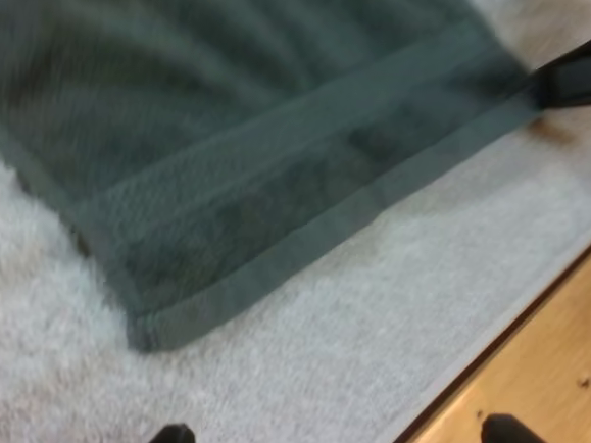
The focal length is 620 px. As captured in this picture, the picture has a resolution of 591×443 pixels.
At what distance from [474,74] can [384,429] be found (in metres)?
0.212

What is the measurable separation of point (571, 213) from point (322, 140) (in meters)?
0.181

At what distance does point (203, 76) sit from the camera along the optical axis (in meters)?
0.275

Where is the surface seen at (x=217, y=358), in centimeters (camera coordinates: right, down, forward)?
(-3.1, 5.5, 24.9)

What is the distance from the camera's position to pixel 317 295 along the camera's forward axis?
0.273 m

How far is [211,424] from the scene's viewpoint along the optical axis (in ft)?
0.798

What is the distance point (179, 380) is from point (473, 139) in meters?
0.214

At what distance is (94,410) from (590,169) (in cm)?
33.5

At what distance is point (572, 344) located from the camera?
35.5 centimetres

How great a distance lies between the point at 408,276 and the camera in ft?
0.980

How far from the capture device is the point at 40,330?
22.0cm

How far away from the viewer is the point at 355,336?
0.277m

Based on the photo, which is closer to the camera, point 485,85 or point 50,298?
point 50,298

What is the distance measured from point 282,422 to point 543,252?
0.628ft

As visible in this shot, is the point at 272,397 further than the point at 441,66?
No

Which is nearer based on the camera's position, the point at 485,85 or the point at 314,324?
the point at 314,324

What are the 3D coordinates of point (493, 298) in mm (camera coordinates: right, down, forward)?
(105, 41, 328)

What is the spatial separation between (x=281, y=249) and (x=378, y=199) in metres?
0.062

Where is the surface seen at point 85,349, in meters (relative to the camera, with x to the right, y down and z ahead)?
(-0.075, 0.046, 0.227)

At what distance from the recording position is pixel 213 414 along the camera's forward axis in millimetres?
244

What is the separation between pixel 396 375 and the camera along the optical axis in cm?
28.7
